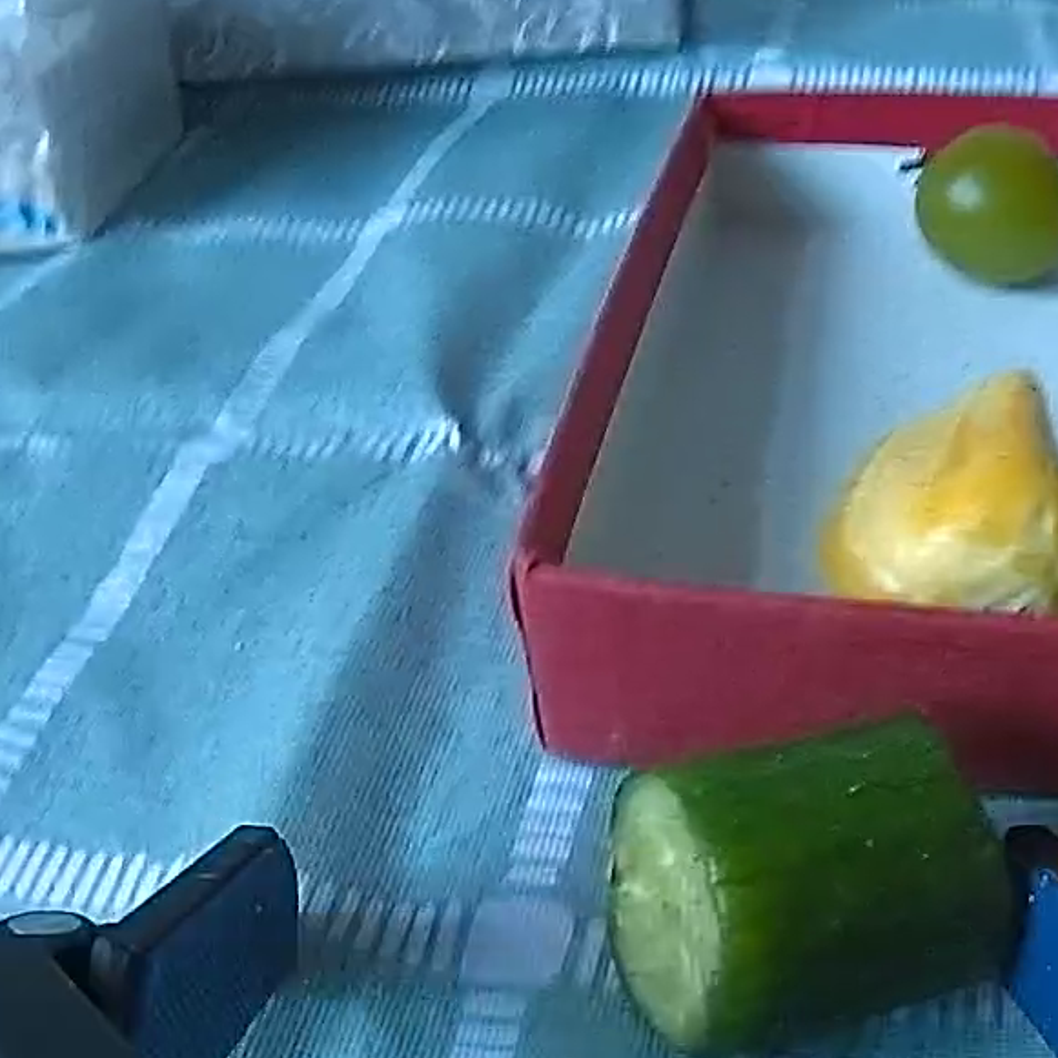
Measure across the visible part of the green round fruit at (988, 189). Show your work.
Real size ≈ 3.5 cm
Edges: (961, 135), (1033, 280)
Size in the image = √((1033 − 961)² + (280 − 135)²) = 162 px
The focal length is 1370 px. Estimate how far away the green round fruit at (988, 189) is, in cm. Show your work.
Distance from the camera = focal length × real size / size in the image = 1370 × 3.5 / 162 = 29.6 cm
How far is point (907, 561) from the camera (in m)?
0.188
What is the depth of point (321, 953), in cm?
16.2
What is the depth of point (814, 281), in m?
0.296
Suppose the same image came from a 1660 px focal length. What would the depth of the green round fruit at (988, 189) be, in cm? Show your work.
Distance from the camera = focal length × real size / size in the image = 1660 × 3.5 / 162 = 35.9 cm
